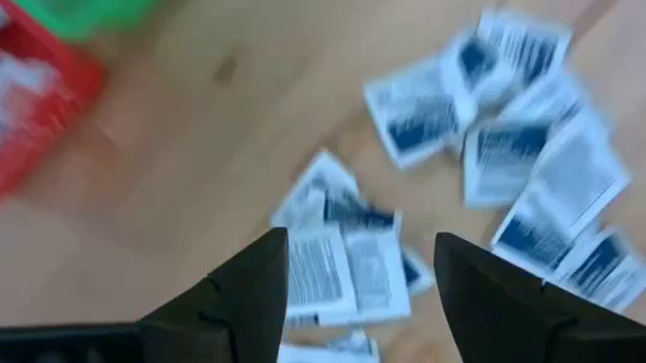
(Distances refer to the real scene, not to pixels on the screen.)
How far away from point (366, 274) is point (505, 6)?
6.35 inches

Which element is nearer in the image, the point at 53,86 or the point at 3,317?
the point at 53,86

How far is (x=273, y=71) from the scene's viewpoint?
206mm

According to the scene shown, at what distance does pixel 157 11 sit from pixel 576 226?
248 mm

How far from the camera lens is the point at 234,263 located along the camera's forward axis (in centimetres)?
8.3

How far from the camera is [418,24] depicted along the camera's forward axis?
0.203 metres

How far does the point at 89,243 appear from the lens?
0.218 metres

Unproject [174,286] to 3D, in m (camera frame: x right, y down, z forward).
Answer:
(-0.084, 0.060, 0.223)

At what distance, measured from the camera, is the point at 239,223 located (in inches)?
8.58

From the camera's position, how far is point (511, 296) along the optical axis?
0.069 m

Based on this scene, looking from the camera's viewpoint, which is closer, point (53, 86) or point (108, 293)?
point (53, 86)

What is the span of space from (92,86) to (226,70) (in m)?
0.067

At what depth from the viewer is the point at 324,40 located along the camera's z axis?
0.668 feet

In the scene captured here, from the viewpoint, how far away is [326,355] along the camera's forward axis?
223 millimetres

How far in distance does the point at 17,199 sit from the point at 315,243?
6.43 inches

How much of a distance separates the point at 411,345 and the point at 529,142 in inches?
5.28

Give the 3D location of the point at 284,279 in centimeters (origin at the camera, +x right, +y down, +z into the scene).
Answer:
(-0.9, 2.4, 9.6)

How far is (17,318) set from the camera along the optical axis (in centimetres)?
22.3

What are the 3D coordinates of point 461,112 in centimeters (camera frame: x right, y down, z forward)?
(7.2, -3.5, 20.0)

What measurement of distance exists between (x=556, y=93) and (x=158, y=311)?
8.44 inches
